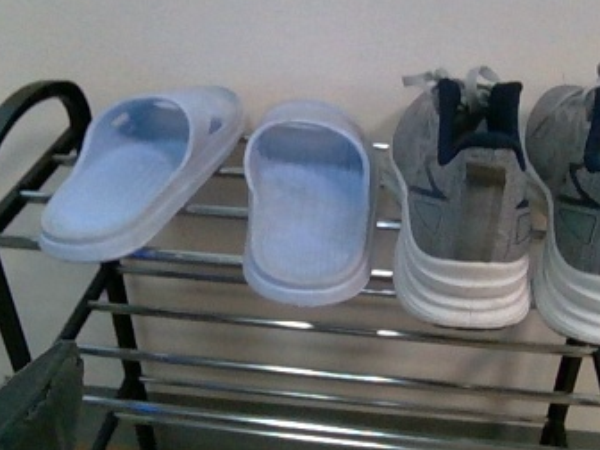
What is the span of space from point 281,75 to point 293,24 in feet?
0.148

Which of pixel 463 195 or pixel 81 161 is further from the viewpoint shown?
pixel 81 161

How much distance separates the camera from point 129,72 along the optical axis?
1.973 feet

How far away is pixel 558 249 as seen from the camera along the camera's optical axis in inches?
15.97

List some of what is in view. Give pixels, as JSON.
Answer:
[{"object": "black shoe rack", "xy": [18, 129]}]

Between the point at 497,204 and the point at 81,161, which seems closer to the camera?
the point at 497,204

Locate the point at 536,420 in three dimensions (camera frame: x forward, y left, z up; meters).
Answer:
(0.724, -0.242, -0.200)

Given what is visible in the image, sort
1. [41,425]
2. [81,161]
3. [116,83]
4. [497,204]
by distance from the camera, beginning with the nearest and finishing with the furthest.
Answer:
[41,425] → [497,204] → [81,161] → [116,83]

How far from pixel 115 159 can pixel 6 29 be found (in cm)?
20.3

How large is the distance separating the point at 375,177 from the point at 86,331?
471mm

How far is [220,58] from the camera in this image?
0.581m

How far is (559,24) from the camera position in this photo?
0.527m

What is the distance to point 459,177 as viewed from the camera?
0.391 meters

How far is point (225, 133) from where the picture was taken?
543 mm

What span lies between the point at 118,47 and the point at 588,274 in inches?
16.11

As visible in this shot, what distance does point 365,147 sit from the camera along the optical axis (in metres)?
0.502

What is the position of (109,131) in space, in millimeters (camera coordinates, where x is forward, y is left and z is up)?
(498, 132, 66)

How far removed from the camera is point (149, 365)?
32.37 inches
